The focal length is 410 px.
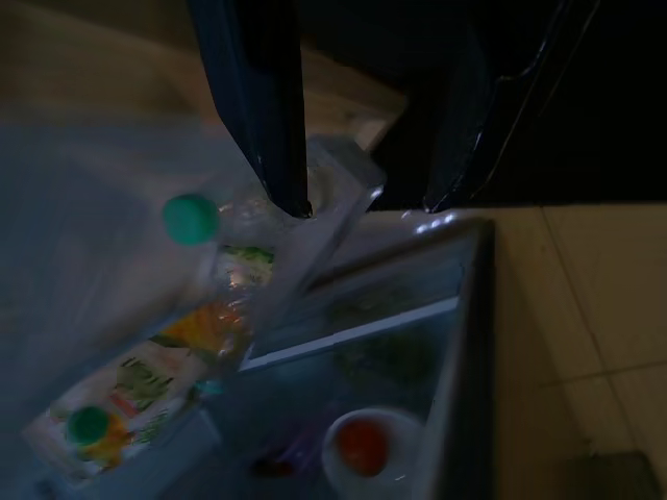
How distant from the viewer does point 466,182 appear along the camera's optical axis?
0.088m

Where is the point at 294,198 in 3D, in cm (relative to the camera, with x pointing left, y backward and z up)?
(0.9, -9.9, 1.4)

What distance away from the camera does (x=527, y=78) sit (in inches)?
2.60

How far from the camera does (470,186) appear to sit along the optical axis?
90 millimetres

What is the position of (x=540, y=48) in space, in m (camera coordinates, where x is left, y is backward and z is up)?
(-0.032, -0.063, 0.032)

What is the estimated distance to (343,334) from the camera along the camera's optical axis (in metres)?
0.538

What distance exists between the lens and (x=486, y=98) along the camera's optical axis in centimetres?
6.9

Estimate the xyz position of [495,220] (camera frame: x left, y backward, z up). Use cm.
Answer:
(-28.3, -70.1, 6.3)

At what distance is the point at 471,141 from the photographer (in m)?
0.078

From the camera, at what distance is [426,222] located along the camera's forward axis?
734 millimetres

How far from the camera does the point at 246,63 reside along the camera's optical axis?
0.222ft

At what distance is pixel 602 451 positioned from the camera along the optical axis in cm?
81.2
